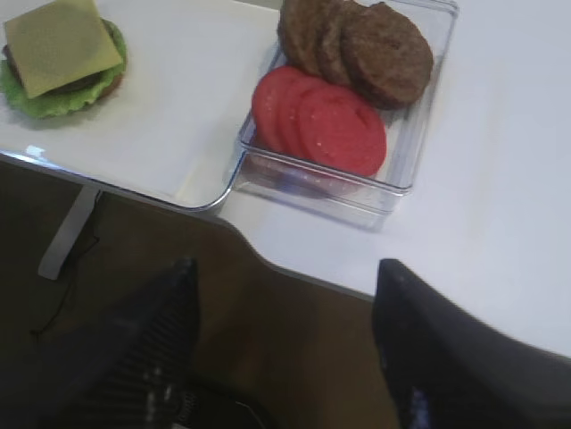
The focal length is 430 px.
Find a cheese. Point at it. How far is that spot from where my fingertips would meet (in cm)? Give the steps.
Where the fingertips would meet: at (286, 290), depth ≈ 12.2 cm
Cheese: at (60, 44), depth ≈ 38.2 cm
Ahead = object depth - fingertip depth = 38.2 - 12.2 = 26.0 cm
Right of the fingertips ≈ -19.7 cm
Down from the fingertips ≈ -16.1 cm
Distance = √(ahead² + right² + down²) = √(26.0² + (-19.7)² + (-16.1)²) = 36.4 cm
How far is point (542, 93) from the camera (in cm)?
39.7
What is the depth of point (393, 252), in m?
0.336
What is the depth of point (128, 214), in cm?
122.1
